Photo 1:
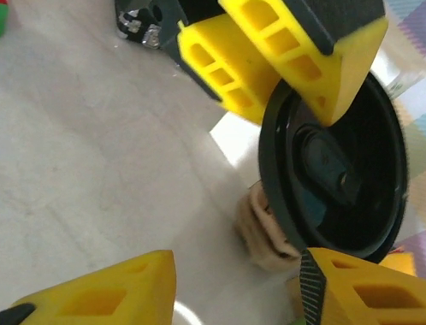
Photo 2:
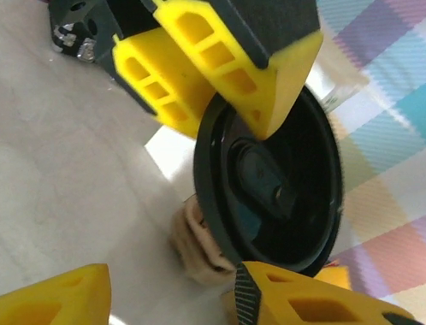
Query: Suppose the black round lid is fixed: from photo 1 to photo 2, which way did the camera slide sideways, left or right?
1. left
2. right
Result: 2
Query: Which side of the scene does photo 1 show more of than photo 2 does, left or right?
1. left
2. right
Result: 1
